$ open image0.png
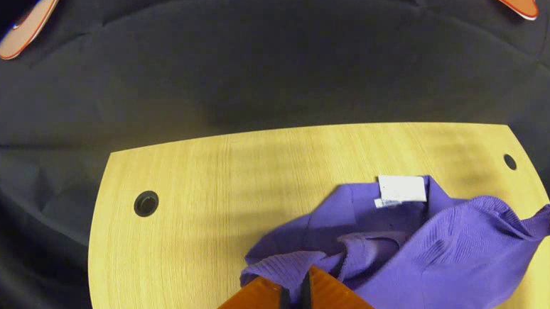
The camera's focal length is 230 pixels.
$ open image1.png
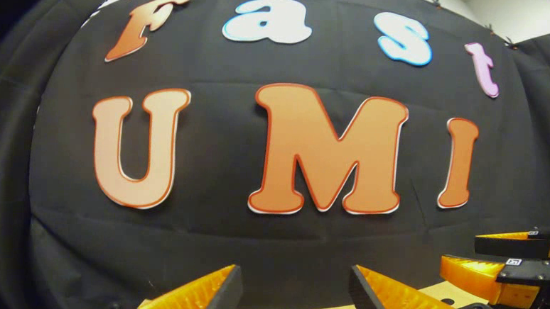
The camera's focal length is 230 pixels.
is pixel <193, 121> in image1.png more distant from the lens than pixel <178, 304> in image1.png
Yes
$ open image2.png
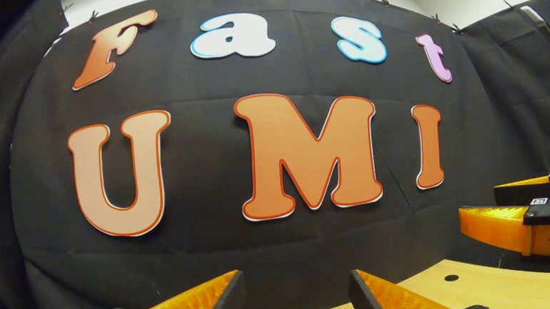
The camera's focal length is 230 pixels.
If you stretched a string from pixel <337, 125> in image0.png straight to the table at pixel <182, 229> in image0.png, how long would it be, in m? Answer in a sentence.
Taking depth into account, pixel <337, 125> in image0.png and the table at pixel <182, 229> in image0.png are 0.361 m apart.
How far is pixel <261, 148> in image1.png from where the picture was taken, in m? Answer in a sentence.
The estimated depth of pixel <261, 148> in image1.png from the camera is 0.483 m.
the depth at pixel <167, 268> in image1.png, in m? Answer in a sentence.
Pixel <167, 268> in image1.png appears at a camera distance of 0.475 m.
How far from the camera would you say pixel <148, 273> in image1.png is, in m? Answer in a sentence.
The picture puts pixel <148, 273> in image1.png at a depth of 0.472 m.
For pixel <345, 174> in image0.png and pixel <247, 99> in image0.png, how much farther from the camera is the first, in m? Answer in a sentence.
From the camera, pixel <345, 174> in image0.png is more distant than pixel <247, 99> in image0.png by 0.055 m.
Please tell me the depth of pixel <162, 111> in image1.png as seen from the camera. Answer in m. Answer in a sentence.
The distance from the camera to pixel <162, 111> in image1.png is 0.483 m.
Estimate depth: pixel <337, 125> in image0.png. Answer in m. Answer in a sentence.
Pixel <337, 125> in image0.png lies at roughly 0.438 m from the camera.
